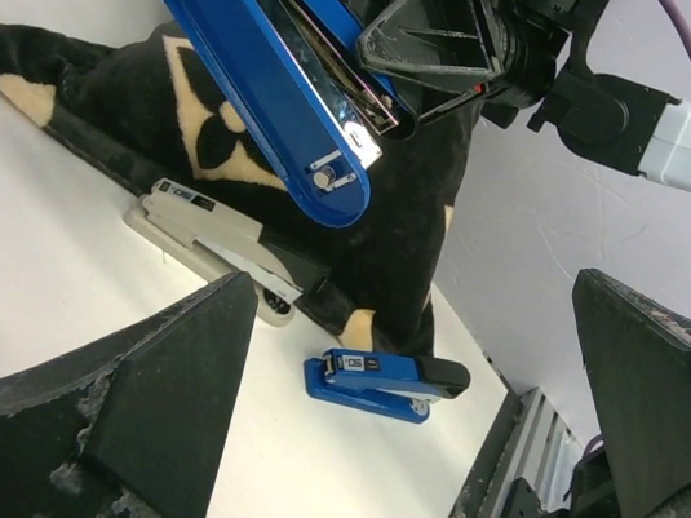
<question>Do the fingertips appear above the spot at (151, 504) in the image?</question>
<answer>yes</answer>
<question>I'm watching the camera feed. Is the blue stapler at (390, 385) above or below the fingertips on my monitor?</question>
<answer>below</answer>
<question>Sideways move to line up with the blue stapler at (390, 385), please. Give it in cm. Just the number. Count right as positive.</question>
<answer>-2.3</answer>
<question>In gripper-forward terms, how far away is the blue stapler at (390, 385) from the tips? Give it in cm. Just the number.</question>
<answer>10.5</answer>
